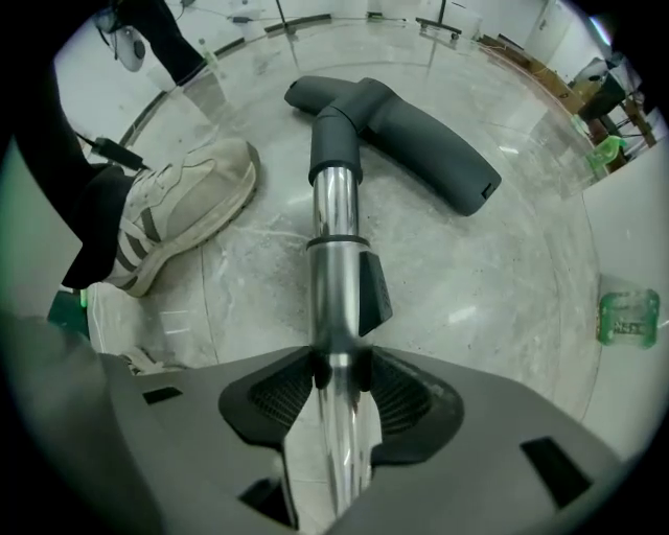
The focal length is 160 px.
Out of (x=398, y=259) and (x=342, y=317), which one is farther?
(x=398, y=259)

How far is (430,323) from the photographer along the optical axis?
0.11m

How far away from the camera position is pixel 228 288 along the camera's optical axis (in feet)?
0.39

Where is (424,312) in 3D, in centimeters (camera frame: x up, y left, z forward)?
(-3.4, -6.9, 11.2)

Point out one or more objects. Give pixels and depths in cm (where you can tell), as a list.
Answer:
- chrome wand [335,221]: 9.6 cm
- black clip [375,287]
- green bottle [627,315]
- black floor nozzle [418,131]

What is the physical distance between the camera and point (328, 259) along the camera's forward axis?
0.09 meters

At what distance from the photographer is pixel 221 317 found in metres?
0.11

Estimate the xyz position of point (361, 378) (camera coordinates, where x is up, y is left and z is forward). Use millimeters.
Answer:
(-71, -16, 91)

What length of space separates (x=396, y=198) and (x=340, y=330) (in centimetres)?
12.0

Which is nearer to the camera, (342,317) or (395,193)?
(342,317)

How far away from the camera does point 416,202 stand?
0.425ft

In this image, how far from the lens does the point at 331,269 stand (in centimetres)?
9.2

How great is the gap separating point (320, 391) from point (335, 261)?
8.8cm

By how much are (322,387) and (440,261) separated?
134 millimetres

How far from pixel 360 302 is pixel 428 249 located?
8.0 centimetres

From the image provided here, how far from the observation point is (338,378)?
8.8 centimetres

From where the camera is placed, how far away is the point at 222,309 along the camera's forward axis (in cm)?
11.5
